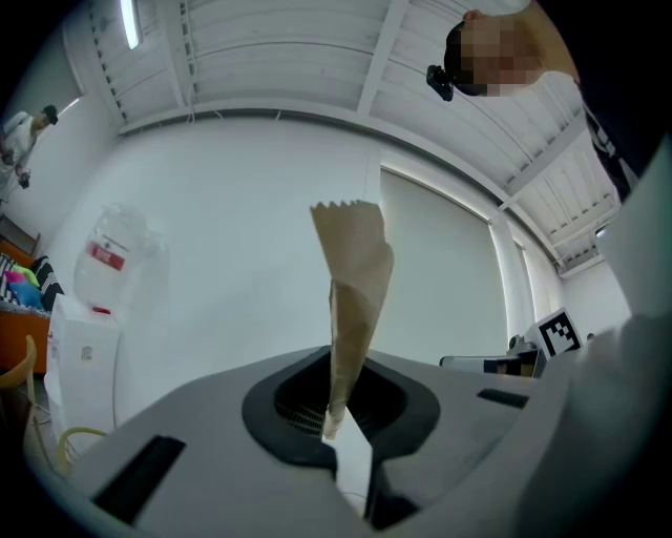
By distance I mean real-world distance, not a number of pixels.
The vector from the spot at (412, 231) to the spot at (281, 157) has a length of 42.7 inches.
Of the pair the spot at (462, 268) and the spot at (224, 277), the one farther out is the spot at (462, 268).
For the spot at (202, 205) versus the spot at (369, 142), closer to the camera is the spot at (202, 205).
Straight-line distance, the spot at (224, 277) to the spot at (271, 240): 10.0 inches.
